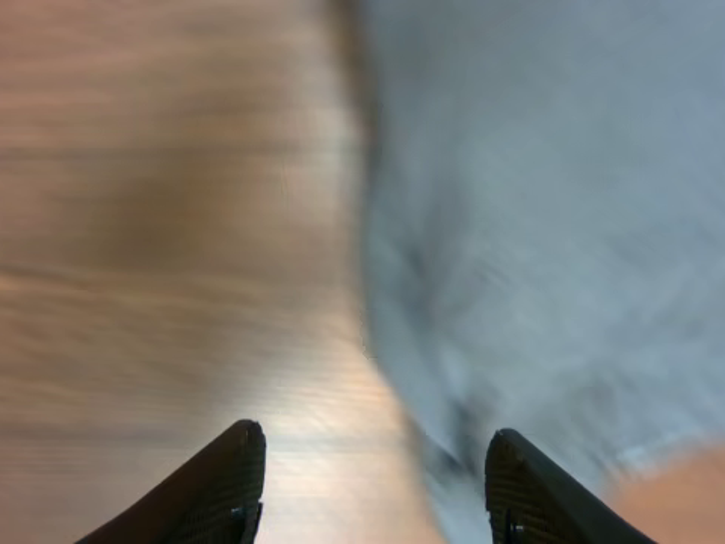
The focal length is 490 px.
Prompt: Going by depth from the camera, is the surface at (x=182, y=53) the nearer one relative to the surface at (x=657, y=395)?
Response: Yep

Prompt: How far is the surface at (x=657, y=395) away from the surface at (x=603, y=254)?
Response: It's about 3.6 in.

Prompt: The surface at (x=166, y=203): less than 4 in from camera?
Response: Nope

Prompt: How far apart, point to point, are the surface at (x=166, y=203) and the surface at (x=675, y=91)?
Response: About 8.9 in.

Prompt: Depth reading at the surface at (x=603, y=254)?
Response: 9.1 in from the camera.

